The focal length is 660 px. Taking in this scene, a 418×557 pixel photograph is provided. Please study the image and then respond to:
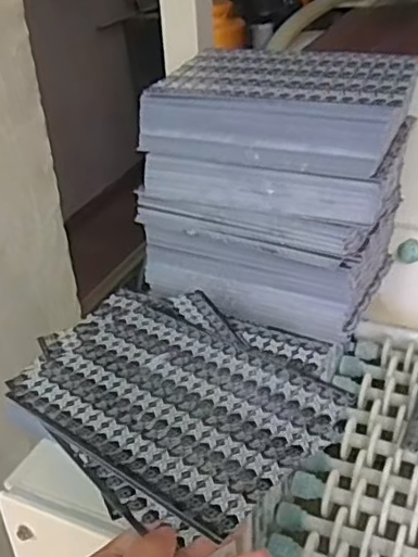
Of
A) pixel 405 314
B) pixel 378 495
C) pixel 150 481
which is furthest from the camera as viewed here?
pixel 405 314

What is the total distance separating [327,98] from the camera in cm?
49.6

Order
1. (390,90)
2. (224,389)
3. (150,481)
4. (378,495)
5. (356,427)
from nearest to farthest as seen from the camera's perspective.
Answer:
(150,481) < (224,389) < (390,90) < (378,495) < (356,427)

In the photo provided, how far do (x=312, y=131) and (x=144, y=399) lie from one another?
231 mm

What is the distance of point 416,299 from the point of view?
705mm

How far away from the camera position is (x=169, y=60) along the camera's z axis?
2.391 feet

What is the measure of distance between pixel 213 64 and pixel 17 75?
27.4 cm

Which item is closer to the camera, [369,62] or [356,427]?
[369,62]

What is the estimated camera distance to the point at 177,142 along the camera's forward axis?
0.546 meters

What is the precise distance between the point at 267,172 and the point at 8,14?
38.4 centimetres

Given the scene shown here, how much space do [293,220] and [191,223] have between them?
9.6 centimetres

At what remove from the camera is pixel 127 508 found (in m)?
0.372

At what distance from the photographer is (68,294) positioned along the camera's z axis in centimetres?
91.1

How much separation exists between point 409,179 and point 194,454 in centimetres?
36.7

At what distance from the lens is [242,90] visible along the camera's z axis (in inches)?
20.37

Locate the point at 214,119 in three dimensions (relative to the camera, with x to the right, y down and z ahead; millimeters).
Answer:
(4, -123, 520)

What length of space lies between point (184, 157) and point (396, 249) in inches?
9.98

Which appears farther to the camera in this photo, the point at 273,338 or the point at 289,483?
the point at 289,483

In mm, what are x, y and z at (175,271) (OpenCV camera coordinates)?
(-32, -6, 620)

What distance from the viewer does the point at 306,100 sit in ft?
1.626

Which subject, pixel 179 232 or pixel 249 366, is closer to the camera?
pixel 249 366

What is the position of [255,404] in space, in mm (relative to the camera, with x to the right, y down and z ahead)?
(31, 84, 438)

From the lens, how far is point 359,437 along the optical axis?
0.620m
